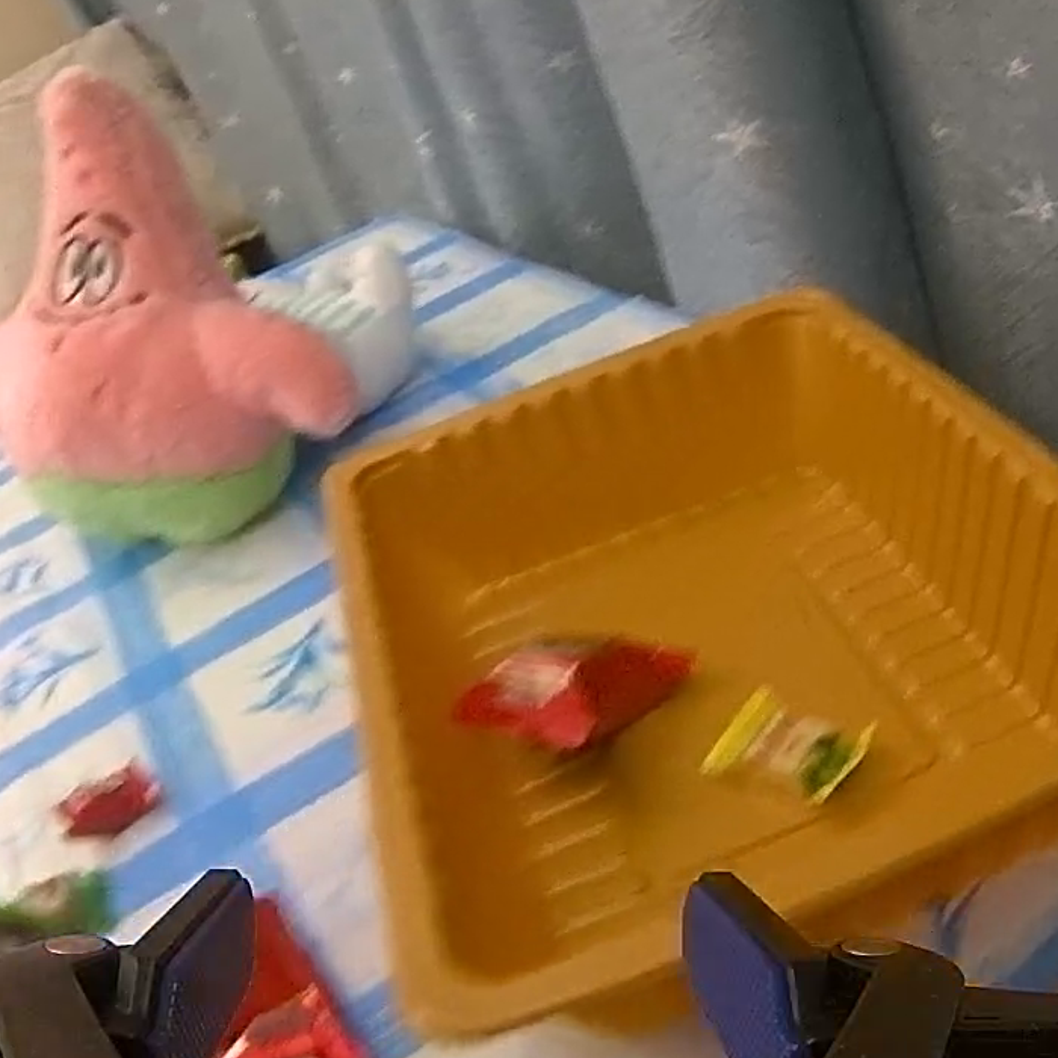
Need the small red packet located at (567, 694)'s length. [centimetres] Answer in a sentence.
Judging from the image, the small red packet located at (567, 694) is about 6.6 centimetres long.
how far is it the orange tray located at (761, 488) to the small red packet located at (567, 694)
[centimetres] Answer in a sentence.
distance from the orange tray located at (761, 488) to the small red packet located at (567, 694) is roughly 16.0 centimetres
